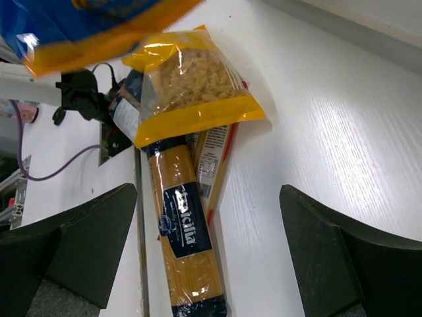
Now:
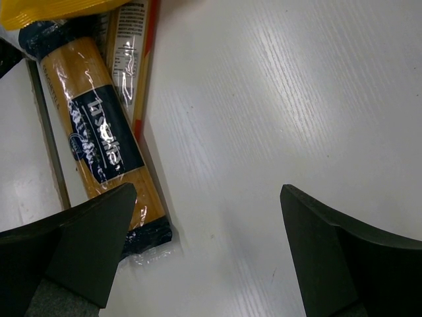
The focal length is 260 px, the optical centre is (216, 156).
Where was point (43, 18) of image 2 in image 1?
[158, 139]
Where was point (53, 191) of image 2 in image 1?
[135, 252]
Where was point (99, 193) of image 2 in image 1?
[174, 265]
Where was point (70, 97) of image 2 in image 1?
[165, 188]
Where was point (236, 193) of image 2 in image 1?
[284, 287]
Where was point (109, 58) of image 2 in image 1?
[196, 161]
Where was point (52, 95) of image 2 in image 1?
[152, 183]
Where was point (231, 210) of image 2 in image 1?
[278, 301]
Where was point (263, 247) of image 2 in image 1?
out of view
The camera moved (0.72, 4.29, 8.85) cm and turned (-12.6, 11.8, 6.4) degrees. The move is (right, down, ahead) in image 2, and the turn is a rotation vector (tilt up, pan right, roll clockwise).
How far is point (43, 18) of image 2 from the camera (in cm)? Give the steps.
In image 1: (158, 139)
Lens distortion: small
With the camera's turn undone = (158, 139) rotated by (12.6, -11.8, -6.4) degrees = (89, 87)
Disparity in y = 87 - 18 = 69 px
Pixels from centre = 87 - 156 = -69 px
Depth = (focal length * move down - pixels from centre * move ahead) / disparity = (260 * 4.29 - (-69) * 8.85) / 69 = (1115.4 - (-610.65)) / 69 = 1726.05 / 69 = 25.0 cm
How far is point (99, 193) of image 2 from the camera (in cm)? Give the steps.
In image 1: (174, 265)
Lens distortion: small
With the camera's turn undone = (174, 265) rotated by (12.6, -11.8, -6.4) degrees = (131, 213)
Disparity in x = 131 - 99 = 32 px
Pixels from centre = 131 - 216 = -85 px
Depth = (focal length * move right - pixels from centre * move ahead) / disparity = (260 * 0.72 - (-85) * 8.85) / 32 = (187.2 - (-752.25)) / 32 = 939.45 / 32 = 29.4 cm
